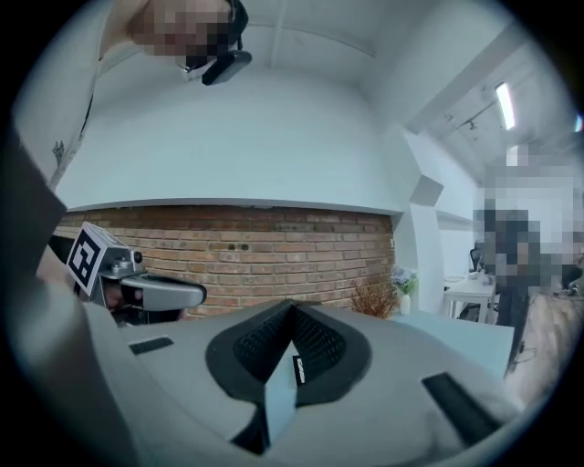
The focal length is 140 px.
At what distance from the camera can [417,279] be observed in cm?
63.4

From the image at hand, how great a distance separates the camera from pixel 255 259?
2.351 ft

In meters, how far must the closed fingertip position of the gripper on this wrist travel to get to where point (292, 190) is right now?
0.63

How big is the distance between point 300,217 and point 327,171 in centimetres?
31.3

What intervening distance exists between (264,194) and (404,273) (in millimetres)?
867

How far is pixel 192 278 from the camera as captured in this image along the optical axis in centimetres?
63.0

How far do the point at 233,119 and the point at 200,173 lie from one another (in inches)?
17.25

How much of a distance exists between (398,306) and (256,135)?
55.82 inches

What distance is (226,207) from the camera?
2.407 ft

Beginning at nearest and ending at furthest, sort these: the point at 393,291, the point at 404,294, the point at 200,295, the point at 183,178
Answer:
the point at 200,295, the point at 183,178, the point at 404,294, the point at 393,291

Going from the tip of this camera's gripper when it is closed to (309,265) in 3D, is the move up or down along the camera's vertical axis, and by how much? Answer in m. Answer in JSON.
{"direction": "down", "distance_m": 0.139}

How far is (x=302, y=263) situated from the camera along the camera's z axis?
0.76 metres

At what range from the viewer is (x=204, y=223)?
695 millimetres

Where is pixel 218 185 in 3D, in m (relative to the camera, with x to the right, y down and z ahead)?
(-0.360, -0.227, 0.604)

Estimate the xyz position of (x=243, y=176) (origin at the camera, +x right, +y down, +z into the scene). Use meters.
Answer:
(-0.246, -0.278, 0.636)

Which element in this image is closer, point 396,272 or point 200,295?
point 200,295

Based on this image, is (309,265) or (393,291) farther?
(393,291)

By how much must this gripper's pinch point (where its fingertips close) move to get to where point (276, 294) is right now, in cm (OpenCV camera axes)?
(-8.2, 28.2, 59.6)

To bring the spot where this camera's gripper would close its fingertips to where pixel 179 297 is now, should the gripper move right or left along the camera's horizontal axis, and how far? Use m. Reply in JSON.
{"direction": "left", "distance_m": 0.124}

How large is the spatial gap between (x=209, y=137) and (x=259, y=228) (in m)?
0.62

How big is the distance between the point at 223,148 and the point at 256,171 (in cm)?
25.3

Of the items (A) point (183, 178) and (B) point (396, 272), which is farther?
(B) point (396, 272)

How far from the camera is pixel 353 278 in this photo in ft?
2.63

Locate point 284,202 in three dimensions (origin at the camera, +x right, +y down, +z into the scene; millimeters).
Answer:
(-42, -153, 684)

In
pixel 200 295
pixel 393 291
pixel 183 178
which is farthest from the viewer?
pixel 393 291

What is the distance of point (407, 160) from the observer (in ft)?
2.42

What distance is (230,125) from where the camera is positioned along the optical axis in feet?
2.21
